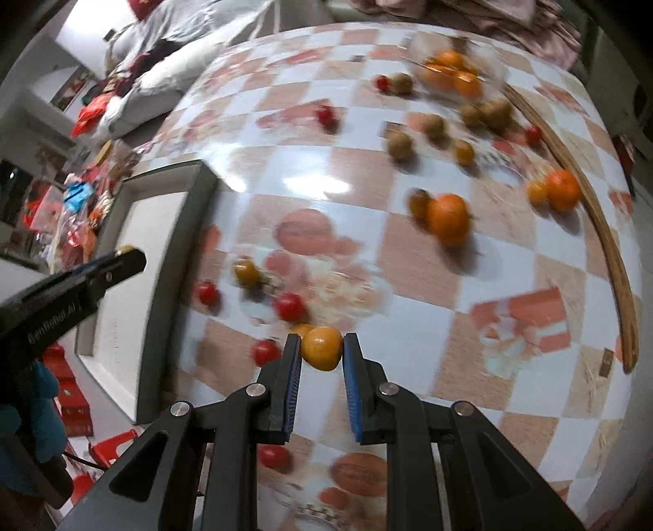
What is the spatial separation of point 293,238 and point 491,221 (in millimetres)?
168

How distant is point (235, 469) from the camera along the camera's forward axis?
4.2cm

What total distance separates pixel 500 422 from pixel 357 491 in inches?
4.83

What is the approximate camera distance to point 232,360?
0.658 feet

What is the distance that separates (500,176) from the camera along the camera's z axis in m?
0.17

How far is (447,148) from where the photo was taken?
189 mm

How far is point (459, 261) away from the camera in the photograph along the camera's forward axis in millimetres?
167

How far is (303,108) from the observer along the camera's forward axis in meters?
0.25

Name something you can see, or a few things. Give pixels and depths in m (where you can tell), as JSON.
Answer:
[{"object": "curved wooden strip", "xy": [612, 261]}, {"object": "orange-yellow cherry tomato", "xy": [322, 349], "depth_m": 0.109}, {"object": "tray", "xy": [187, 244], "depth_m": 0.236}]

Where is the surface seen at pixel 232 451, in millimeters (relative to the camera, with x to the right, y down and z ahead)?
(-21, 42, 48)

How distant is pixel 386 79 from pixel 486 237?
0.676ft

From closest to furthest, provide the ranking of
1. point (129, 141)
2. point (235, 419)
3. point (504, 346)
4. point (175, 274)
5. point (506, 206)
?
point (235, 419) → point (504, 346) → point (506, 206) → point (175, 274) → point (129, 141)

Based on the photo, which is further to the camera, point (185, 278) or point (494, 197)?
point (185, 278)

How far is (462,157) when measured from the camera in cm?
17.1

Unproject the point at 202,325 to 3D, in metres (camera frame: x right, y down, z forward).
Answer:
(-0.113, 0.045, 0.218)

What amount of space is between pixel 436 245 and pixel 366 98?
0.627ft

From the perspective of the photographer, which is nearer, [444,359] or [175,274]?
[444,359]

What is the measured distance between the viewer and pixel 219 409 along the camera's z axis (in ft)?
0.22
